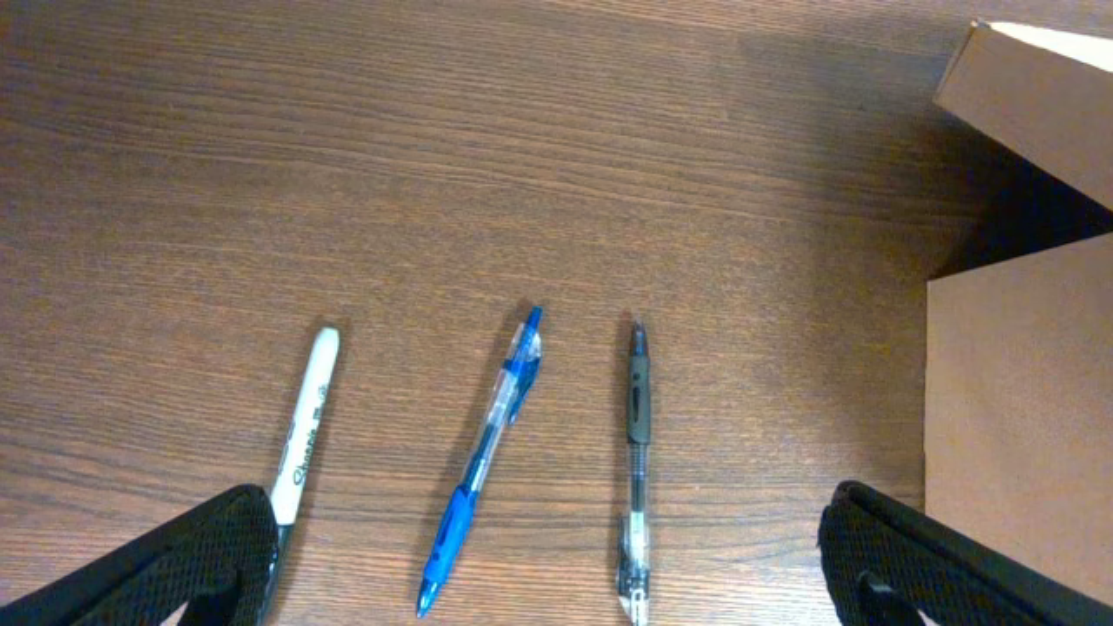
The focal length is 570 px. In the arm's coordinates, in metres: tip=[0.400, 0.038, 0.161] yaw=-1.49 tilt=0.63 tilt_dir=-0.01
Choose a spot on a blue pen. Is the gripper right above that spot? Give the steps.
Blue pen: at (482, 461)
Where the gripper would land: (530, 448)
Offset right in the picture ≈ -0.021 m
Offset up in the picture ≈ -0.005 m
Picture right, in the arm's axes = (cos(yaw), sin(yaw)) = (cos(-1.49), sin(-1.49)) = (0.081, -0.997)
Picture up, in the arm's axes = (-sin(yaw), cos(yaw)) = (0.997, 0.081)
Move = offset right × picture right + offset up × picture up = -0.021 × (0.081, -0.997) + (-0.005) × (0.997, 0.081) = (-0.007, 0.021) m
Goal = tip + move = (0.400, 0.038) + (-0.007, 0.021) = (0.393, 0.059) m
Length of the move = √((-0.007)² + 0.021²) = 0.022 m
Lined up (within 0.02 m)? 0.022 ≥ 0.02, so no
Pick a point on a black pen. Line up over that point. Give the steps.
Black pen: at (637, 466)
Where the gripper would land: (530, 448)
Offset right in the picture ≈ 0.050 m
Offset up in the picture ≈ -0.008 m
Picture right, in the arm's axes = (cos(yaw), sin(yaw)) = (cos(-1.49), sin(-1.49)) = (0.081, -0.997)
Picture up, in the arm's axes = (-sin(yaw), cos(yaw)) = (0.997, 0.081)
Move = offset right × picture right + offset up × picture up = 0.050 × (0.081, -0.997) + (-0.008) × (0.997, 0.081) = (-0.004, -0.050) m
Goal = tip + move = (0.400, 0.038) + (-0.004, -0.050) = (0.396, -0.012) m
Length of the move = √((-0.004)² + (-0.050)²) = 0.050 m
Already lined up (within 0.02 m)? 0.050 ≥ 0.02, so no
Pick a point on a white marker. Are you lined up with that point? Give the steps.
White marker: at (306, 423)
Where the gripper would land: (530, 448)
Offset right in the picture ≈ -0.098 m
Offset up in the picture ≈ 0.011 m
Picture right, in the arm's axes = (cos(yaw), sin(yaw)) = (cos(-1.49), sin(-1.49)) = (0.081, -0.997)
Picture up, in the arm's axes = (-sin(yaw), cos(yaw)) = (0.997, 0.081)
Move = offset right × picture right + offset up × picture up = -0.098 × (0.081, -0.997) + 0.011 × (0.997, 0.081) = (0.003, 0.099) m
Goal = tip + move = (0.400, 0.038) + (0.003, 0.099) = (0.403, 0.137) m
Length of the move = √(0.003² + 0.099²) = 0.099 m
Lined up (within 0.02 m)? 0.099 ≥ 0.02, so no
